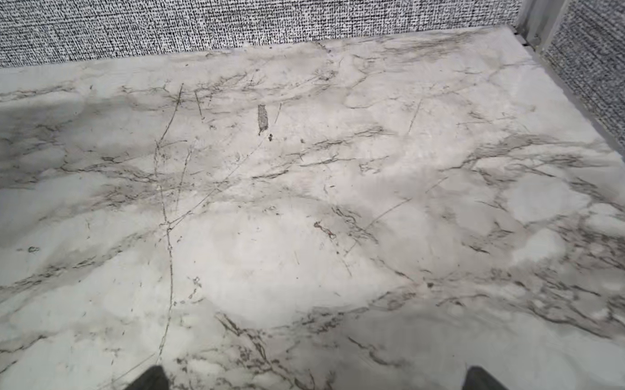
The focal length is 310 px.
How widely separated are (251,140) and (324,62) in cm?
14.3

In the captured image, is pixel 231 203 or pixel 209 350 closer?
pixel 209 350

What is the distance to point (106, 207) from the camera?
0.803ft

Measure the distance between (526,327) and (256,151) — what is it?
225 mm

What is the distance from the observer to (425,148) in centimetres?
25.7

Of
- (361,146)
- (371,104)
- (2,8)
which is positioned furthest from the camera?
(2,8)

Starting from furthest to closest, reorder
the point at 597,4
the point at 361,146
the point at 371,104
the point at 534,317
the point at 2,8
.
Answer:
the point at 2,8 → the point at 597,4 → the point at 371,104 → the point at 361,146 → the point at 534,317

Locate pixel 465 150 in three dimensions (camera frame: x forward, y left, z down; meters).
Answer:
(0.252, -0.127, -0.034)

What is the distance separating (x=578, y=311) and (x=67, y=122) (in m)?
0.45

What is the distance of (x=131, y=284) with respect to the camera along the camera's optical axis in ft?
0.66

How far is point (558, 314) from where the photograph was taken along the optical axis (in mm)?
165

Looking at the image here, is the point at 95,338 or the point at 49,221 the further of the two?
the point at 49,221

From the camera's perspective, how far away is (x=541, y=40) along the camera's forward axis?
0.41 metres

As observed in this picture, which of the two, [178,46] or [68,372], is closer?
[68,372]

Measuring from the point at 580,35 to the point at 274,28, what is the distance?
1.224ft

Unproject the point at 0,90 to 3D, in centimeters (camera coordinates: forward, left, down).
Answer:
(38.1, 37.8, -11.7)

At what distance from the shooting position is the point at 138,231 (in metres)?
0.23

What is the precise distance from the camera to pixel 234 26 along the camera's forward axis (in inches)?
16.90

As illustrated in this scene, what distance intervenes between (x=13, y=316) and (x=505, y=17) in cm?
58.6

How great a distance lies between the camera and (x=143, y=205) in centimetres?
24.2

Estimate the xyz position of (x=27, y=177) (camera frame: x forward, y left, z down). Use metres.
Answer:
(0.273, 0.251, -0.014)

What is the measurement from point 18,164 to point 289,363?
1.002ft

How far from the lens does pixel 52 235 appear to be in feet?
0.76
